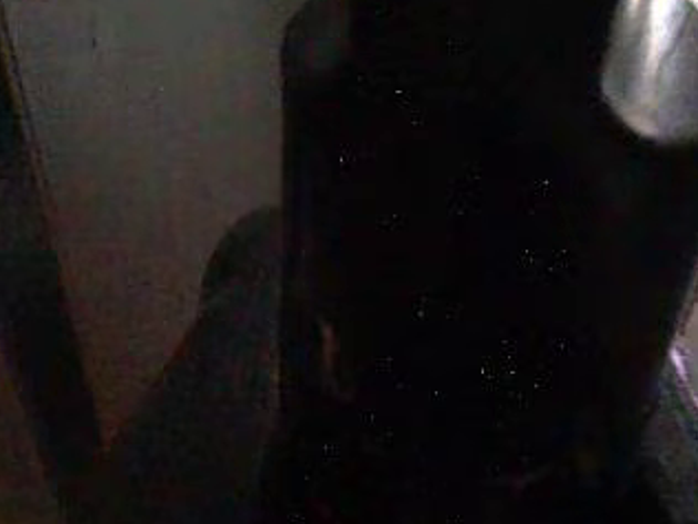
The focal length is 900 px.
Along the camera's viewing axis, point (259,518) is 59 millimetres out.
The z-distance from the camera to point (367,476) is 62 millimetres.
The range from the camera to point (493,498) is 61 millimetres.
